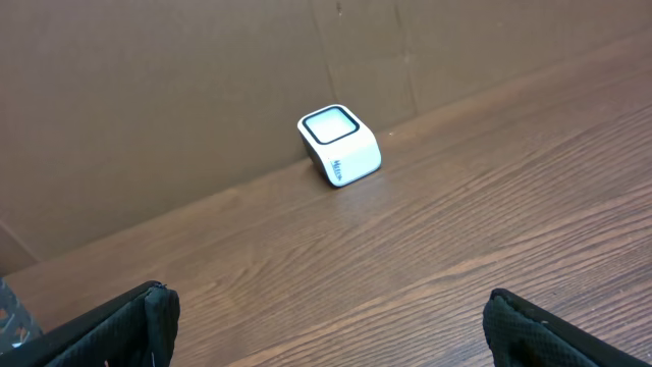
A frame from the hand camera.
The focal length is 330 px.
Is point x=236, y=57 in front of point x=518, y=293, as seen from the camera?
No

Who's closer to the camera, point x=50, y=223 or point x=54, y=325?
Point x=54, y=325

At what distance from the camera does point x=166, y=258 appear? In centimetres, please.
47.8 centimetres

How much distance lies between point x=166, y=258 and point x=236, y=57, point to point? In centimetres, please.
33.3 centimetres

